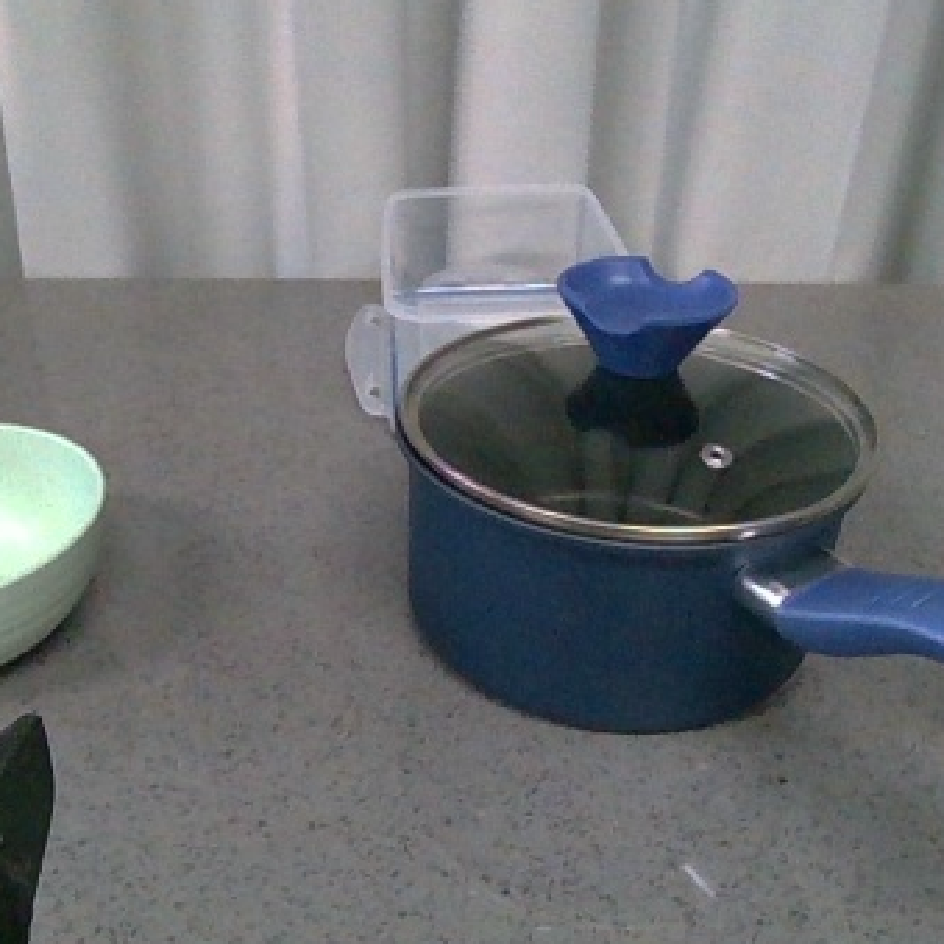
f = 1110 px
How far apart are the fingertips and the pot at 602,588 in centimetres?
24.9
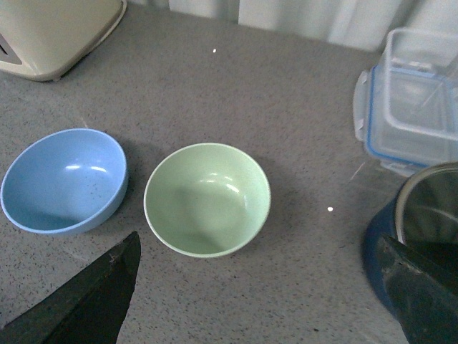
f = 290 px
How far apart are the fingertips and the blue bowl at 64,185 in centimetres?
33.0
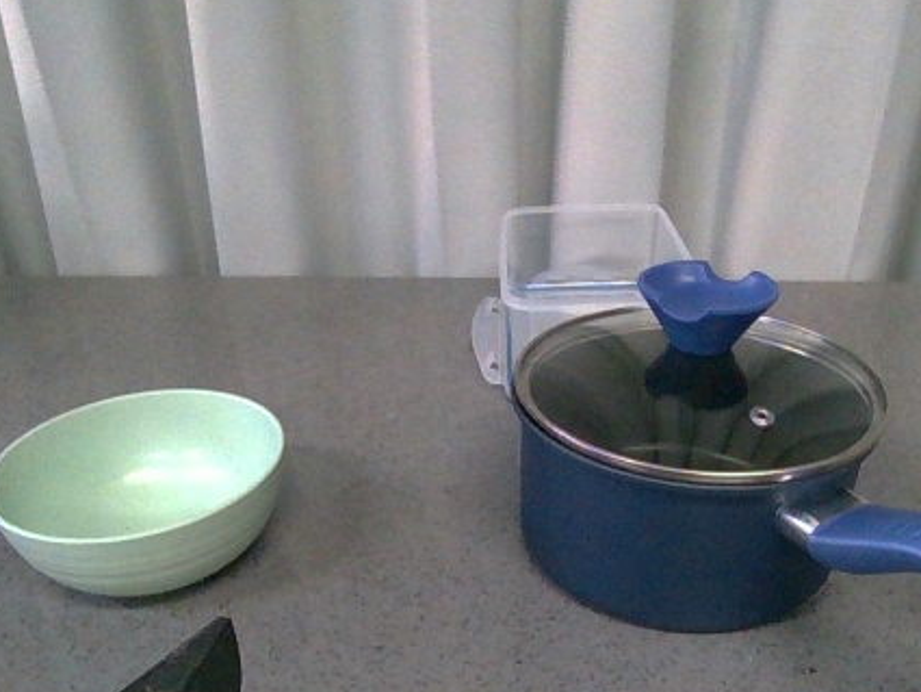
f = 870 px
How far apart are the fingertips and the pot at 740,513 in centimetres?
24.9
